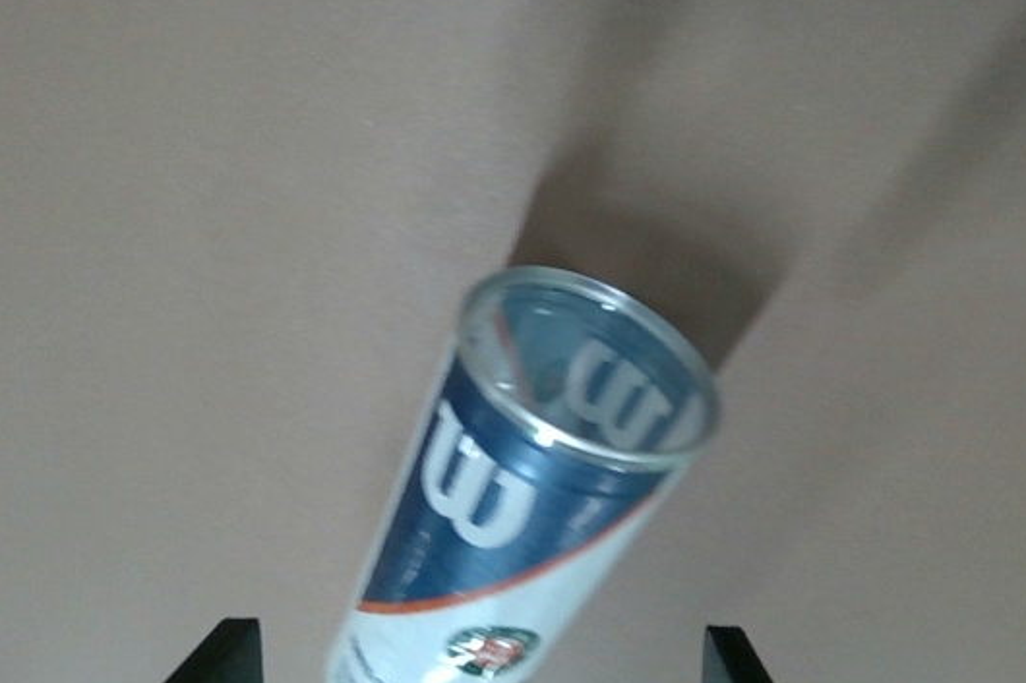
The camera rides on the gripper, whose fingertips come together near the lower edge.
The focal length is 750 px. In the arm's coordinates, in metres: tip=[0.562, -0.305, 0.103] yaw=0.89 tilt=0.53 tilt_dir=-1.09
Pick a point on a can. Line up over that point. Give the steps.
Can: pixel (573, 407)
Where the gripper would land: (524, 544)
Offset right in the picture ≈ 0.004 m
Offset up in the picture ≈ 0.008 m
Picture right, in the arm's axes = (cos(yaw), sin(yaw)) = (cos(0.89), sin(0.89)) = (0.629, 0.777)
Picture up, in the arm's axes = (-sin(yaw), cos(yaw)) = (-0.777, 0.629)
Move = offset right · picture right + offset up · picture up = 0.004 · (0.629, 0.777) + 0.008 · (-0.777, 0.629) = (-0.004, 0.008) m
New position = tip + move = (0.562, -0.305) + (-0.004, 0.008) = (0.558, -0.297) m
Length of the move = √((-0.004)² + 0.008²) = 0.009 m
Already lined up (within 0.02 m)? 0.009 < 0.02, so yes
